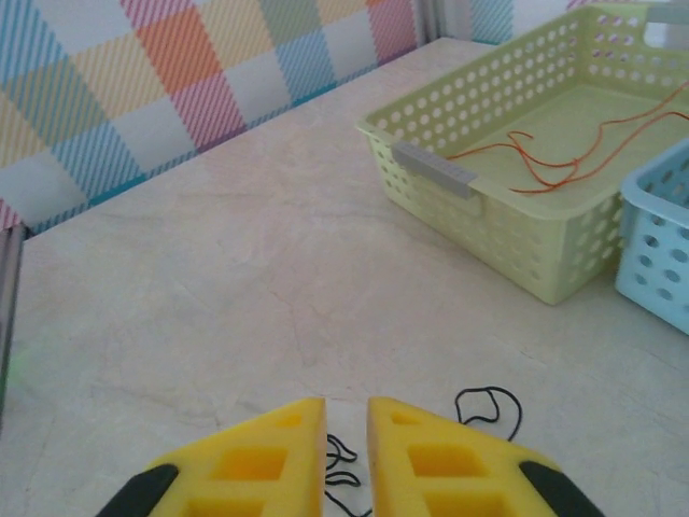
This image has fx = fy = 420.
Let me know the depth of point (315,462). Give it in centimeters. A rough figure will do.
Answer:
I'd say 7 cm.
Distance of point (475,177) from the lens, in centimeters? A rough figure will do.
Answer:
Approximately 25 cm.
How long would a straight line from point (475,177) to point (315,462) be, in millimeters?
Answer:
I'd say 221 mm.
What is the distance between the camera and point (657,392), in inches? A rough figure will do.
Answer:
Around 9 in.
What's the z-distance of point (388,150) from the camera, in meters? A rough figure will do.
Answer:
0.34 m, roughly.
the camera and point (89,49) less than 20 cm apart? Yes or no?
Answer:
No
